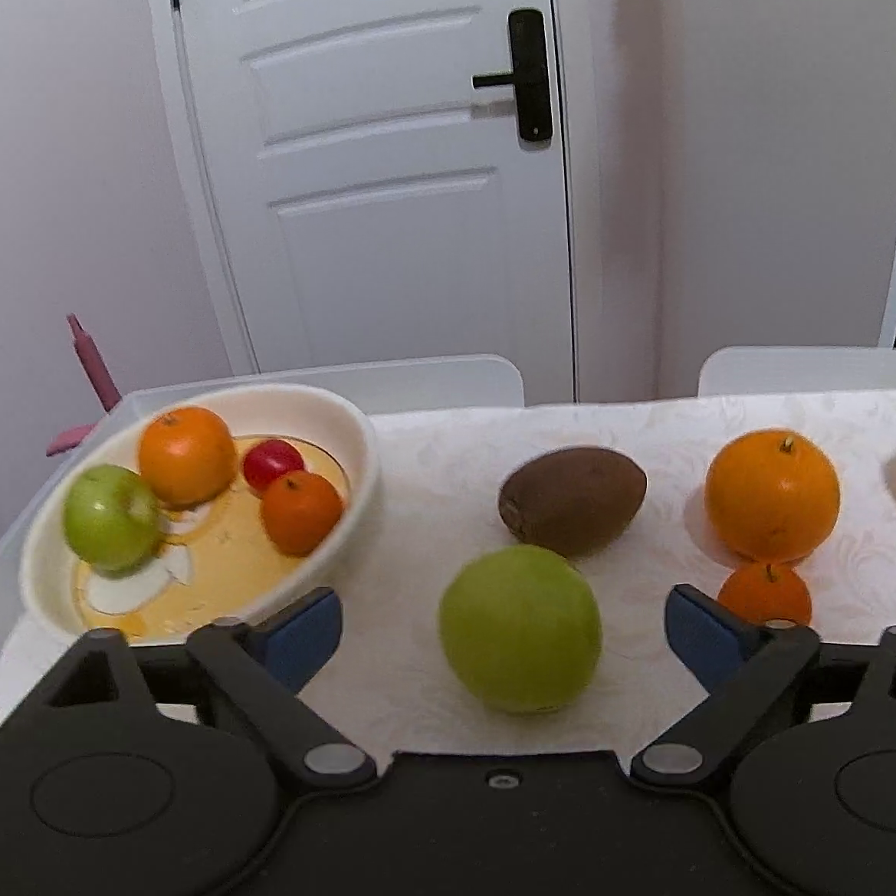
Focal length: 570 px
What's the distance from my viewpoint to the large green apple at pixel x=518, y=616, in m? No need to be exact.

0.16

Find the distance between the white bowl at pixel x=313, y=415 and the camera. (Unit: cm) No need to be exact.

31

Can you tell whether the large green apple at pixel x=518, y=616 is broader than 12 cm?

No

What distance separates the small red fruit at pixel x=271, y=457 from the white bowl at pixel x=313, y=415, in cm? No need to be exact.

5

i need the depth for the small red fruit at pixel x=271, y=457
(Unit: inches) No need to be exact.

11

